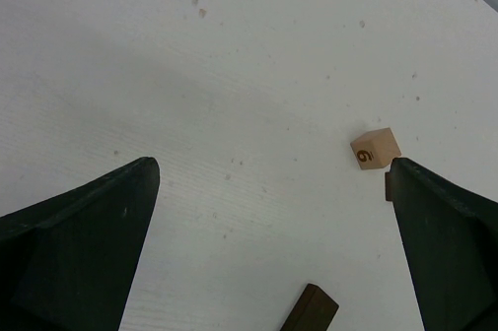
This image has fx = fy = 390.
To push the tan cube at <376, 148> off the nearer of the photo's left and right edges, which side of it do I poke, right or left?
A) right
B) left
=> B)
Which way should the tan cube at <376, 148> slide to reach the nearer side edge of the photo, left or right?
A) left
B) right
=> B)
